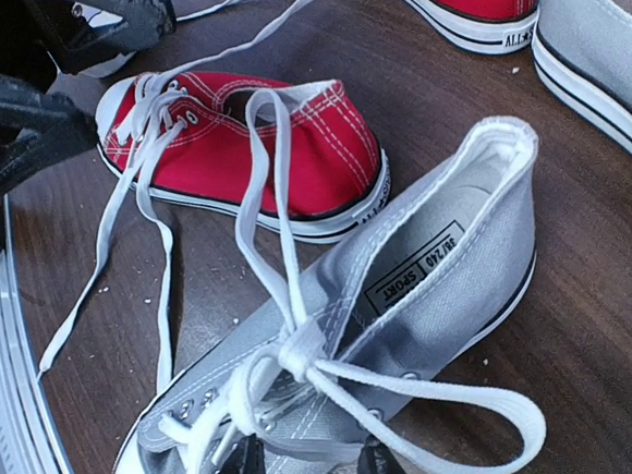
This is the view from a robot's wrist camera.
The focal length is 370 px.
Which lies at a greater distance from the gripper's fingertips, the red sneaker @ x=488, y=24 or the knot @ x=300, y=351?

the red sneaker

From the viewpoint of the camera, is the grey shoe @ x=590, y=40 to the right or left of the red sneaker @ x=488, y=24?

right

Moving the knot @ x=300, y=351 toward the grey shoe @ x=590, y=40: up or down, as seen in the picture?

up

